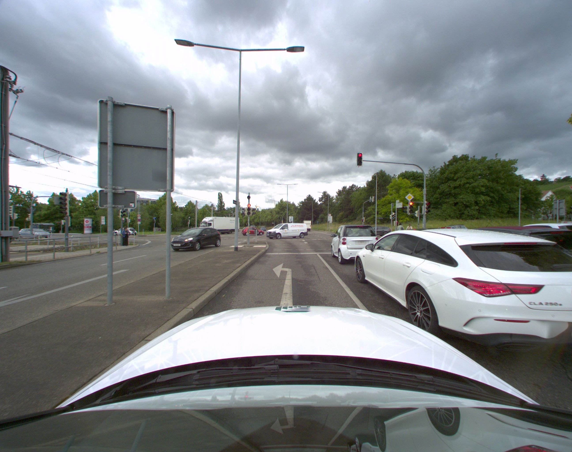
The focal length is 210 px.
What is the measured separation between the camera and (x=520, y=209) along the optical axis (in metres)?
49.6

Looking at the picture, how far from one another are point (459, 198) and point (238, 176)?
55760 mm

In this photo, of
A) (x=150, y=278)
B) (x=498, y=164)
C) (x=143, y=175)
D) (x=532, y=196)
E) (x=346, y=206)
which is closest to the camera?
(x=143, y=175)

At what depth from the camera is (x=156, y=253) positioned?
1279 cm

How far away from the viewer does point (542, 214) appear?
65306 mm

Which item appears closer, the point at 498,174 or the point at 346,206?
the point at 498,174

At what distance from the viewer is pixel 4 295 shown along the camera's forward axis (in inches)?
193

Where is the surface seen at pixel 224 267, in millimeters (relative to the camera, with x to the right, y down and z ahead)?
(-2176, 1399, 7123)

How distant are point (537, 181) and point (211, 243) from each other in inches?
2994

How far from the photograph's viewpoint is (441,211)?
51.3 m

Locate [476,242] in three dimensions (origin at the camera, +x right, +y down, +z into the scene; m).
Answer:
(2.24, 0.22, 2.58)

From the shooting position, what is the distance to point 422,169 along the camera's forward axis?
15.5 metres

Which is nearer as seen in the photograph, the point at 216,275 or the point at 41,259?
the point at 216,275

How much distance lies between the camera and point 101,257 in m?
11.0

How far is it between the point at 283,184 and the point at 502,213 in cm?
4968

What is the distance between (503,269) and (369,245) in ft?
9.03

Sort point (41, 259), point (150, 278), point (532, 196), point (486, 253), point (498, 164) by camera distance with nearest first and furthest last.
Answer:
point (486, 253) < point (150, 278) < point (41, 259) < point (498, 164) < point (532, 196)

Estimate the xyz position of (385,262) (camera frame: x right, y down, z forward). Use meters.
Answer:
(1.82, 0.70, 4.08)

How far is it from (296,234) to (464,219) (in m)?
46.0

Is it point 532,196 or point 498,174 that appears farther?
point 532,196

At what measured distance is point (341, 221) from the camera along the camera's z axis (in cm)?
7856

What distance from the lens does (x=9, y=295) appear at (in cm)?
489

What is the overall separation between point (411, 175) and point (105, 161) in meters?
74.1
